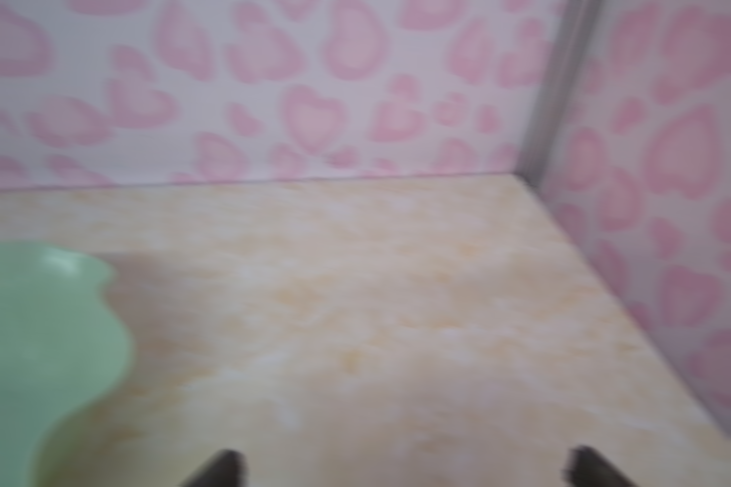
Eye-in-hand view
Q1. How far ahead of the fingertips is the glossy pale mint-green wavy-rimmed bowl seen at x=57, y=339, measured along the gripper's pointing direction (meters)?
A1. 0.108 metres

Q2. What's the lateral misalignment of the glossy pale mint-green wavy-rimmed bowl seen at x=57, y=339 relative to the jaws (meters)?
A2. left by 0.210 metres

